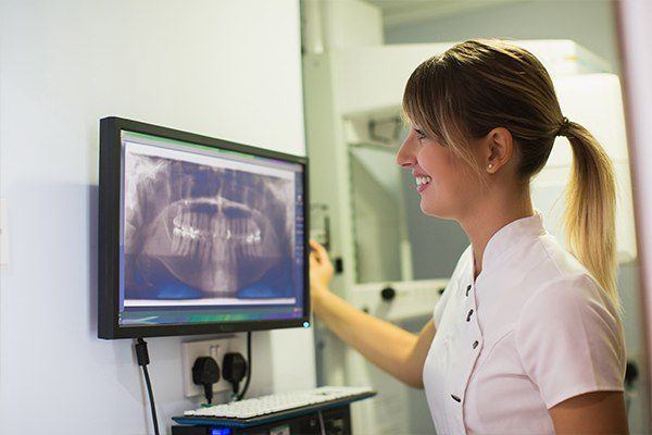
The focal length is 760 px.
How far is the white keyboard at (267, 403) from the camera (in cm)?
150.3
